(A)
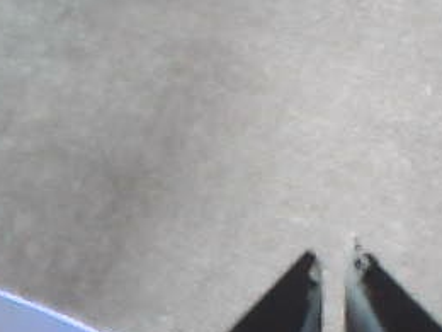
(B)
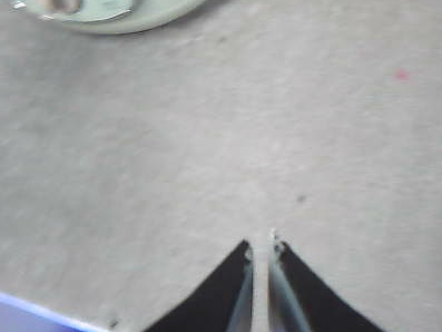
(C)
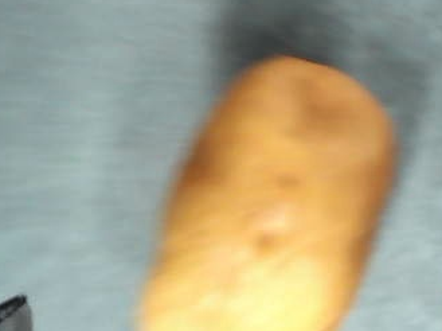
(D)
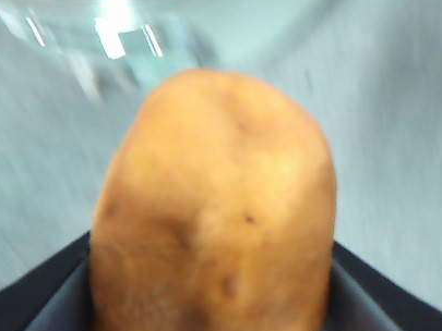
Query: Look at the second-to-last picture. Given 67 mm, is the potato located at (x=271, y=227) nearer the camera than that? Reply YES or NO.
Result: NO
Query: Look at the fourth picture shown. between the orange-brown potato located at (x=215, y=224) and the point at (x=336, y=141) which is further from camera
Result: the point at (x=336, y=141)
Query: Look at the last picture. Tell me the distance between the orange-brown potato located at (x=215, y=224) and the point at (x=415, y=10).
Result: around 290 mm
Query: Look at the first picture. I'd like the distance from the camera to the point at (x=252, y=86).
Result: around 417 mm
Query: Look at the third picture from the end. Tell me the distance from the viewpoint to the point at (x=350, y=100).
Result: around 400 mm
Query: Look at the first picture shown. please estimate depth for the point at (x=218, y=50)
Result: around 431 mm
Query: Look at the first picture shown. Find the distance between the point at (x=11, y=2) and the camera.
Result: around 482 mm
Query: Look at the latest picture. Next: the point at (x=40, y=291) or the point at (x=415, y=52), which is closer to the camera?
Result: the point at (x=40, y=291)
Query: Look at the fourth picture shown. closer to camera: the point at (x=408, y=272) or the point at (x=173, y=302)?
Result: the point at (x=173, y=302)
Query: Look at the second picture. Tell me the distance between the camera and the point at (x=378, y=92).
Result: around 398 mm
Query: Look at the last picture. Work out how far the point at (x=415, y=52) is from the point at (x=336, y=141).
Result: around 76 mm
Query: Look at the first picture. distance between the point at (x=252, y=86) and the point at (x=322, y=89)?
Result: around 39 mm
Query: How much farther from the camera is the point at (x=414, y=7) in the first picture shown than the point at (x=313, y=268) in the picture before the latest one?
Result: 254 mm
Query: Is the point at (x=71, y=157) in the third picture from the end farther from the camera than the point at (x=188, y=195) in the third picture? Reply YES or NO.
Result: YES
